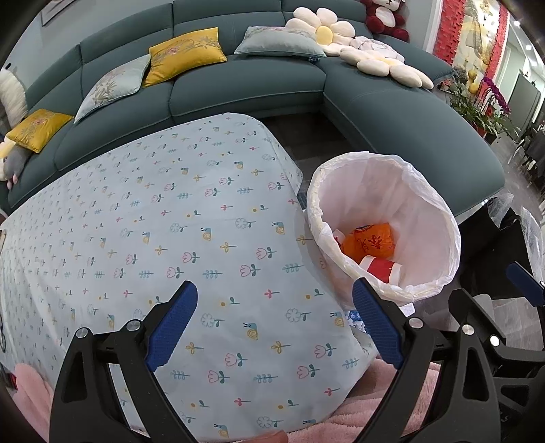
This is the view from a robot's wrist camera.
which is nearer, the spot at (445, 193) or the spot at (216, 262)
spot at (216, 262)

which is nearer, the spot at (340, 137) or the spot at (183, 226)
spot at (183, 226)

which is nearer, the flowered tablecloth at (153, 222) or the spot at (432, 281)
spot at (432, 281)

which is nearer, the spot at (311, 224) or the spot at (127, 115)
spot at (311, 224)

